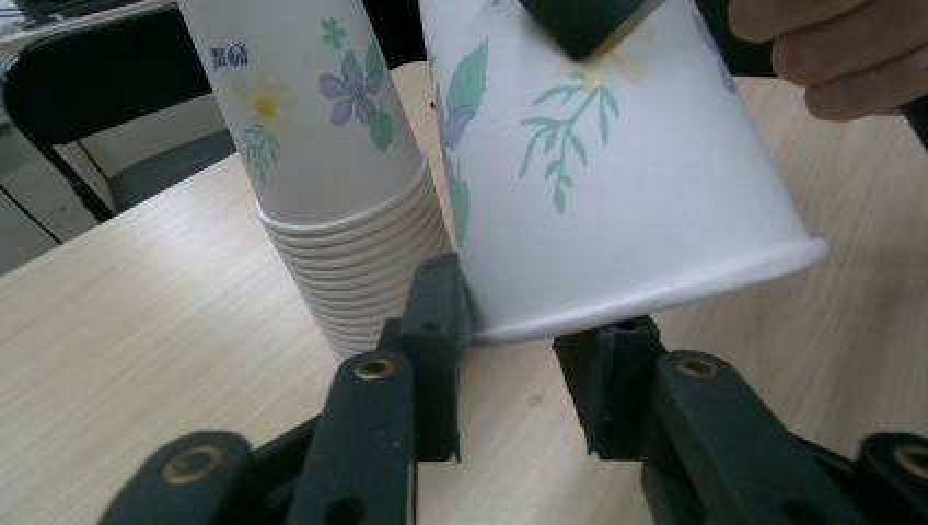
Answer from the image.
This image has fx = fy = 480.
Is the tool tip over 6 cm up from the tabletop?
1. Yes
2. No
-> 1
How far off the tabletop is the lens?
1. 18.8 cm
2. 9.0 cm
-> 1
